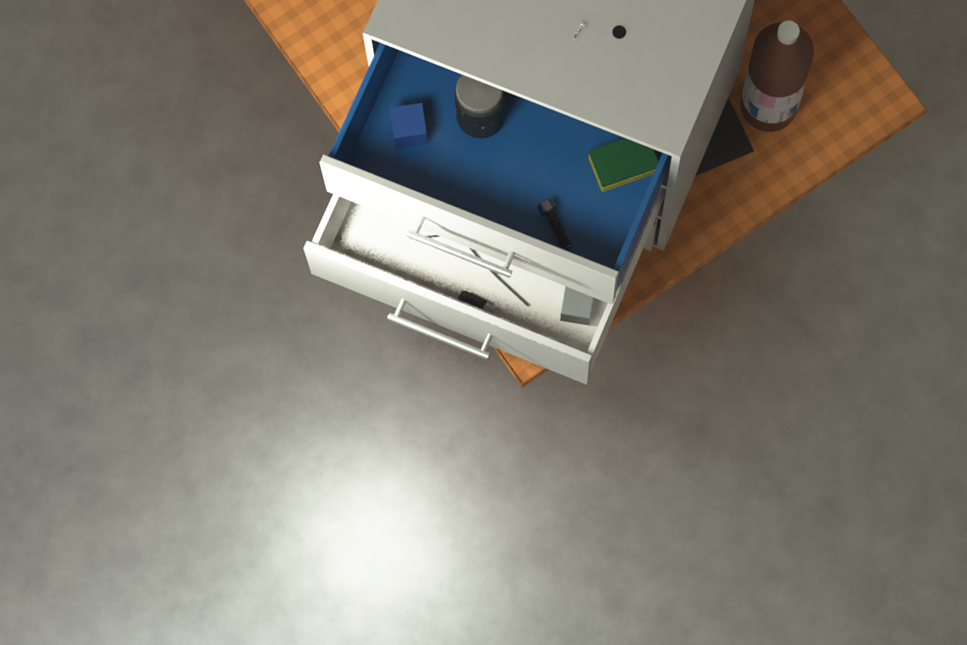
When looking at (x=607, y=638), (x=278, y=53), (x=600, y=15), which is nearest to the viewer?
(x=600, y=15)

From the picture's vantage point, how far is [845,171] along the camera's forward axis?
463.7 centimetres

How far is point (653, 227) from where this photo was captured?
3.73 m

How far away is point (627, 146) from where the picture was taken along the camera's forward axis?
3547 millimetres

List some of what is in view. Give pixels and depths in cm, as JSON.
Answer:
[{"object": "sponge", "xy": [622, 163], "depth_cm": 354.1}, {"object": "bottle", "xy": [776, 75], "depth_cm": 367.2}]

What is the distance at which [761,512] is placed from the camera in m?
4.48

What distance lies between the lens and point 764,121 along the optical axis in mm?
3857

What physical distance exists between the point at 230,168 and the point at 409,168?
3.755 feet

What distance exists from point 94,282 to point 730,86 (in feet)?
4.37

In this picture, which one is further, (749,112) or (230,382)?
(230,382)

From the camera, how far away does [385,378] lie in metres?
4.55

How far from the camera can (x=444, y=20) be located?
347.7cm

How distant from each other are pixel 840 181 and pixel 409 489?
3.149 feet

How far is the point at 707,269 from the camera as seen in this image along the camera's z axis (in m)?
4.59

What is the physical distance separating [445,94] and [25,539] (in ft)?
4.47

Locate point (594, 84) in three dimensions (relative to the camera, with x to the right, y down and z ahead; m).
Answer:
(0.149, -0.321, 3.449)

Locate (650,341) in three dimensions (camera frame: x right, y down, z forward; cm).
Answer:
(29.9, 3.3, 456.3)

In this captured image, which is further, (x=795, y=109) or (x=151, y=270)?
(x=151, y=270)
